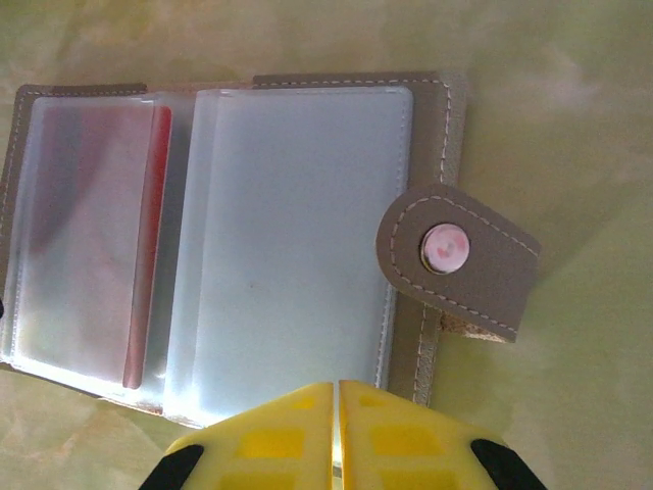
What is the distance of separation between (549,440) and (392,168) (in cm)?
7.2

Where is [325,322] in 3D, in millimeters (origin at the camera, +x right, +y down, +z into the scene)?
(-1, 19, 101)

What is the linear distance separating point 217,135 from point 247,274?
0.134ft

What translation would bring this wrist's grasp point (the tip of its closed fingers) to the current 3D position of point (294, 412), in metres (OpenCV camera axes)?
(-0.008, -0.005, -0.018)

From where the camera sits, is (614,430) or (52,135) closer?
(614,430)

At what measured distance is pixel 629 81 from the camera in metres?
0.088

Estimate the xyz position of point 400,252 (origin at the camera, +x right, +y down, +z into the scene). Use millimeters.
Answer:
(13, 1, 76)

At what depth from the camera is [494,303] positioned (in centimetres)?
8.2

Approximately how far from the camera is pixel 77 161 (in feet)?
0.430

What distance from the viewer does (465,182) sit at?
9.8 cm

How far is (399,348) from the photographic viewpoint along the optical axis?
0.097m

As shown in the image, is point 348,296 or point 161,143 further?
point 161,143

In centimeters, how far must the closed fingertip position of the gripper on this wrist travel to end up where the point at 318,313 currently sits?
2.1

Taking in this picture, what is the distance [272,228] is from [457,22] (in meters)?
0.071

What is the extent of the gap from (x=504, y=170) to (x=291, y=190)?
53 millimetres

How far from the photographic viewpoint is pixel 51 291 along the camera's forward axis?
0.435 ft

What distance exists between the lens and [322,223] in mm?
102

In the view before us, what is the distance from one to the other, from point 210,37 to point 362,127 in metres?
0.066

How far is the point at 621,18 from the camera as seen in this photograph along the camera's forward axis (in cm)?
8.9

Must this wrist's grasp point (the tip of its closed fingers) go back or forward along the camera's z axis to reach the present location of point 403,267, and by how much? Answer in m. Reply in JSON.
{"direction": "back", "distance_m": 0.017}

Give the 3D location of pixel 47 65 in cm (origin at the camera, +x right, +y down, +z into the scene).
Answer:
(-10.9, -7.0, 15.2)

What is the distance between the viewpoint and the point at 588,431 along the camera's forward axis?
0.087 m

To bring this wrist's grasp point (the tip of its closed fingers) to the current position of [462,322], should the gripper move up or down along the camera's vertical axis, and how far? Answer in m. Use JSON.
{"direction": "up", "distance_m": 0.018}

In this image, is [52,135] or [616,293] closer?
[616,293]

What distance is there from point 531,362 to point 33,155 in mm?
169
